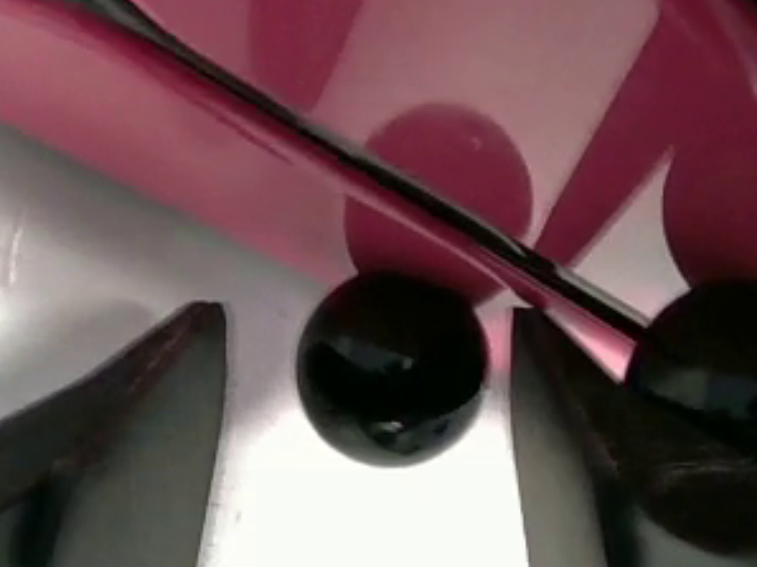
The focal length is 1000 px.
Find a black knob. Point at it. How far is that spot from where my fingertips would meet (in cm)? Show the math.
Where the fingertips would meet: at (364, 328), depth: about 14.9 cm
Black knob: at (395, 347), depth: about 13.4 cm
Ahead = object depth - fingertip depth = 13.4 - 14.9 = -1.5 cm
Right of the fingertips: about 0.5 cm
Down from the fingertips: about 0.1 cm
Total distance = sqrt(ahead^2 + right^2 + down^2) = sqrt((-1.5)^2 + 0.5^2 + 0.1^2) = 1.6 cm
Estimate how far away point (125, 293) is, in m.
0.16
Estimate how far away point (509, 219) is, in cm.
11.5
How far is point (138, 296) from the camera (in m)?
0.16
